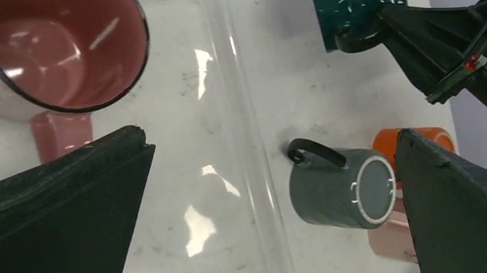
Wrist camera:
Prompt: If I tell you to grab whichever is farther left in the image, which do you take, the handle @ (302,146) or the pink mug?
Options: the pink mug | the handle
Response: the pink mug

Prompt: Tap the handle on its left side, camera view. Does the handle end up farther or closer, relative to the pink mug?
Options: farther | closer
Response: farther

